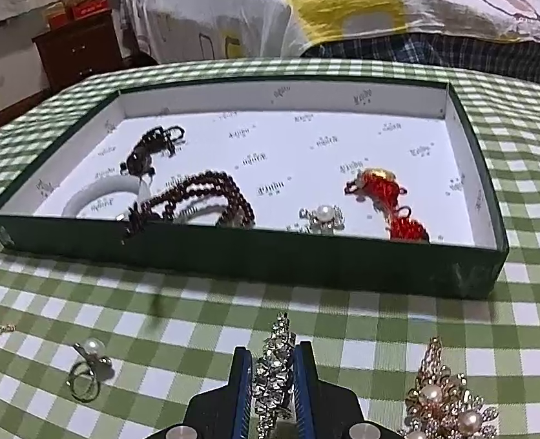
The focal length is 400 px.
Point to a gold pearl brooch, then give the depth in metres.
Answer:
(446, 406), 0.125 metres

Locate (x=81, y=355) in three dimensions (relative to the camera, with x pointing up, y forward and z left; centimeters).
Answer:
(-6.7, 17.7, 9.6)

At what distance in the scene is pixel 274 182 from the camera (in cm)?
26.8

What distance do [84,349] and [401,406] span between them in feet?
0.468

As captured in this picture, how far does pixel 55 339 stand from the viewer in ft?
0.610

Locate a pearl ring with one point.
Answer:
(88, 367)

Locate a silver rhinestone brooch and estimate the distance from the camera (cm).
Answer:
(276,383), 11.2 cm

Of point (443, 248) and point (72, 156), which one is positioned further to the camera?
point (72, 156)

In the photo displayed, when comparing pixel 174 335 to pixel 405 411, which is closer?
pixel 405 411

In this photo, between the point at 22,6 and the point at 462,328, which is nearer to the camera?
the point at 462,328

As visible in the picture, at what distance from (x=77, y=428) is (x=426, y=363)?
15.9 cm

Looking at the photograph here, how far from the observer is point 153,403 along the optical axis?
0.507ft

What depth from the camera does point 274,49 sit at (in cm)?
59.0

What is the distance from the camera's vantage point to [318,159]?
0.286 m

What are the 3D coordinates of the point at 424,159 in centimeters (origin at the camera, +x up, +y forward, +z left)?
(4.6, 27.3, -11.3)

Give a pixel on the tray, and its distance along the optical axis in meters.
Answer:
(332, 273), 0.186 meters

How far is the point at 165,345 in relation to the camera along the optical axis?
178mm

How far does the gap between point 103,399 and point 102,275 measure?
0.084 m

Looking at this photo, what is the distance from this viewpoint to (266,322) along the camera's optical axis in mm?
182

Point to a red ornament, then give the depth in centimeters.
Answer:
(388, 206), 22.5 centimeters

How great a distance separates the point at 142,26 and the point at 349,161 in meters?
1.813

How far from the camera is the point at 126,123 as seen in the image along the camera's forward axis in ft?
1.269
